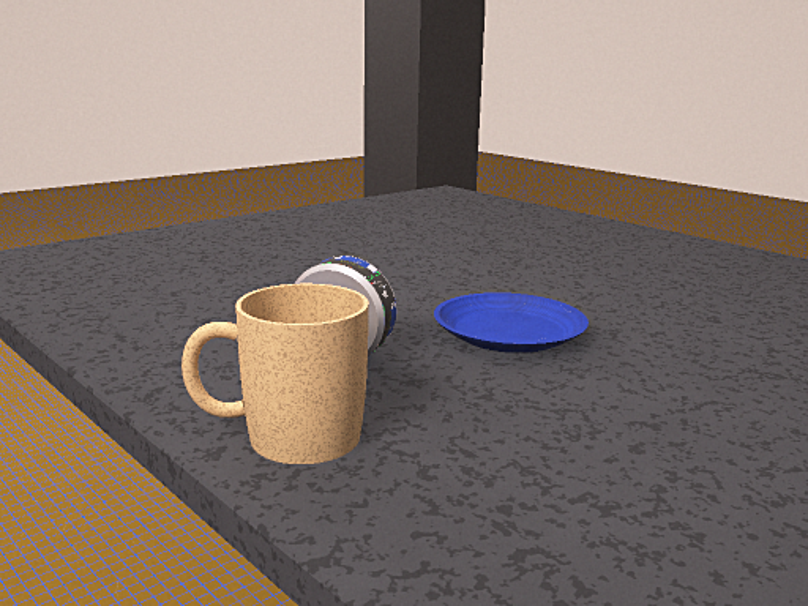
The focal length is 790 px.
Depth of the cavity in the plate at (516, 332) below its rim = 1.3 cm
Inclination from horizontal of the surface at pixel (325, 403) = 87°
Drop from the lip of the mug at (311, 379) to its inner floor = 9.0 cm
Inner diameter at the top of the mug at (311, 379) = 7.8 cm
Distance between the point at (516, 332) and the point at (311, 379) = 29.1 cm
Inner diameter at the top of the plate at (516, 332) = 12.9 cm
